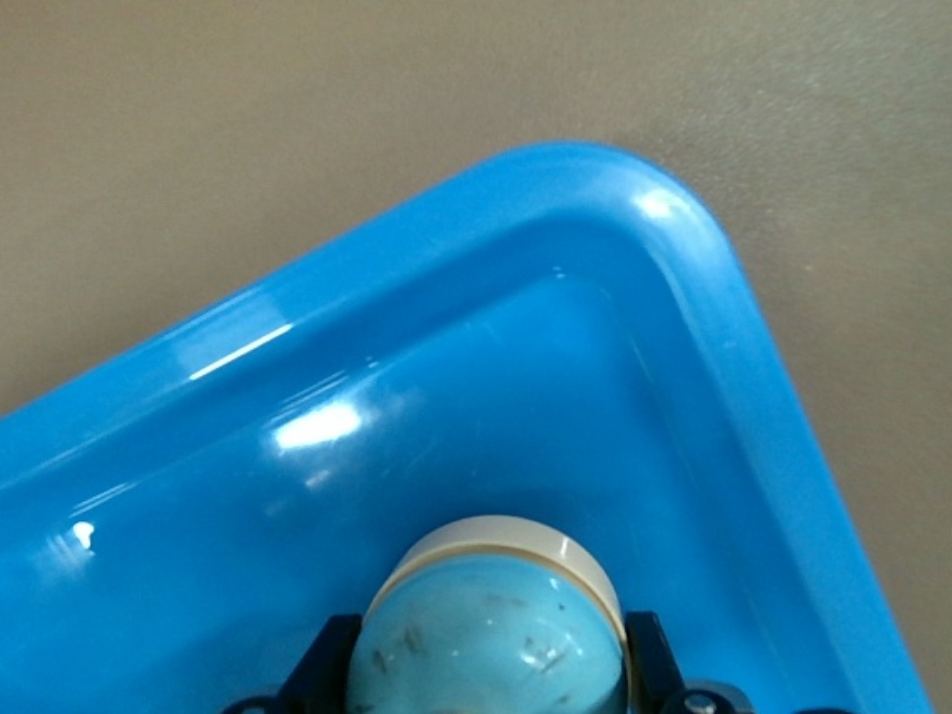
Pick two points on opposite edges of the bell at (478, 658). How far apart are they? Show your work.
True size ≈ 5.6 cm
Endpoints: (351, 658), (630, 658)
Size in the image = 630 - 351 = 279 px
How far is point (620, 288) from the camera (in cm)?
14.7
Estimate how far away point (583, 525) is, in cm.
16.2
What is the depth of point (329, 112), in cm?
15.5
